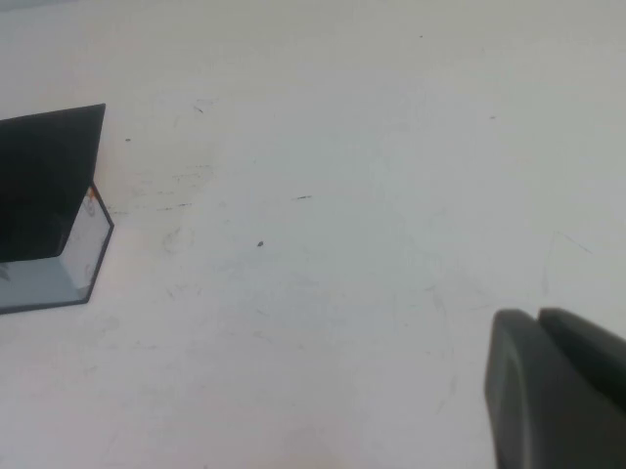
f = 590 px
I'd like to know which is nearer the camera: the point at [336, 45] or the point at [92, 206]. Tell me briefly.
Looks like the point at [92, 206].
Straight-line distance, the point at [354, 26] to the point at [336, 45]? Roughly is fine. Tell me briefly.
4 centimetres or so.
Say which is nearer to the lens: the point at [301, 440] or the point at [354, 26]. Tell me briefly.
The point at [301, 440] is in front.
